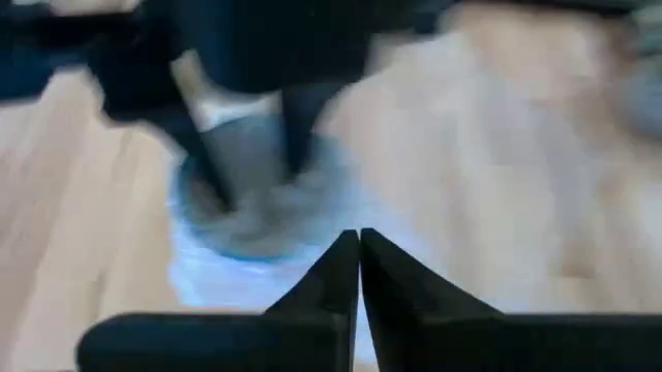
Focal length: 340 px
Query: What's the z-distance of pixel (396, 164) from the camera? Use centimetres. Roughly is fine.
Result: Roughly 30 cm from the viewpoint.
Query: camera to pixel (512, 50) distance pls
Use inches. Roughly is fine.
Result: It's roughly 15 in from the lens.
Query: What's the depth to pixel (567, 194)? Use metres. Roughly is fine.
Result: 0.32 m or so.
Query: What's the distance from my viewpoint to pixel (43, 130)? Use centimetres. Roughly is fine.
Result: Looks like 27 cm.
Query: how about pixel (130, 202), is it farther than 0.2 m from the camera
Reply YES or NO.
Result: YES
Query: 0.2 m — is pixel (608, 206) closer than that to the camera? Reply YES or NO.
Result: NO
